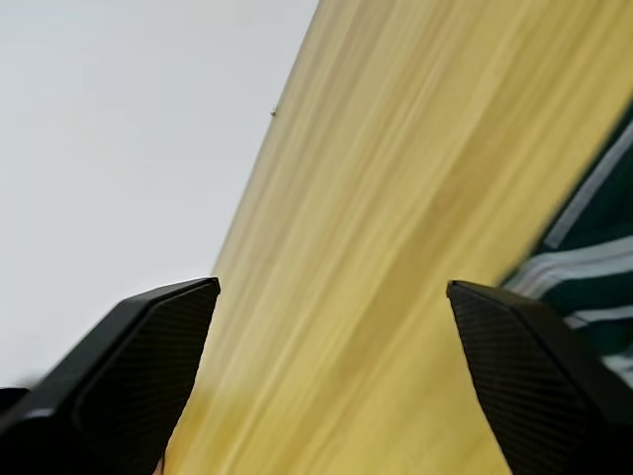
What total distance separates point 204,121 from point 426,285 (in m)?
0.520

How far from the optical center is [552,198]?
0.446ft

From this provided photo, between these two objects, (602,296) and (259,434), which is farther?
(259,434)

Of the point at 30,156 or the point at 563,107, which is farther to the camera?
the point at 30,156

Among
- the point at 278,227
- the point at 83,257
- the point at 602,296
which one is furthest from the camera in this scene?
the point at 83,257

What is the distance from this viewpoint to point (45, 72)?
43.4 cm

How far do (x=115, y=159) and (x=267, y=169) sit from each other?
0.859 ft

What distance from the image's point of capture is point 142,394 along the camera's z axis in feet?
0.202

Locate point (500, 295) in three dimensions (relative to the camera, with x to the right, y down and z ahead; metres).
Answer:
(0.045, 0.009, 0.075)

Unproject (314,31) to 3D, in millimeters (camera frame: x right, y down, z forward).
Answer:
(-14, -398, 529)

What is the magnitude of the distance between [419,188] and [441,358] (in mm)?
113

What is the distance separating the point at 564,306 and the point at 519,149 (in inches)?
3.31

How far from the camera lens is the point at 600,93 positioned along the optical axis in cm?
13.1

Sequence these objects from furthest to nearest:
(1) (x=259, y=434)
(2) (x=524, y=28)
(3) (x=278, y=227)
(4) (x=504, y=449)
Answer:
(3) (x=278, y=227)
(1) (x=259, y=434)
(2) (x=524, y=28)
(4) (x=504, y=449)

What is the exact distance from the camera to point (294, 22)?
0.518 meters

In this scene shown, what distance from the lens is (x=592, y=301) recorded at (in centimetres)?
11.3

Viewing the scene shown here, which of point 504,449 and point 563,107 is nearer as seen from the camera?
point 504,449

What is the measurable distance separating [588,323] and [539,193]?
6.2 centimetres

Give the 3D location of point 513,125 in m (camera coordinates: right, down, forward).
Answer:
(0.104, -0.072, 0.163)

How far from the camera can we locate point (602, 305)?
110 mm

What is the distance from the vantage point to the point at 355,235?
257 mm

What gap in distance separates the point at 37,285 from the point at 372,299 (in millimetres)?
686

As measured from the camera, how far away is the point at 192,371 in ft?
0.265
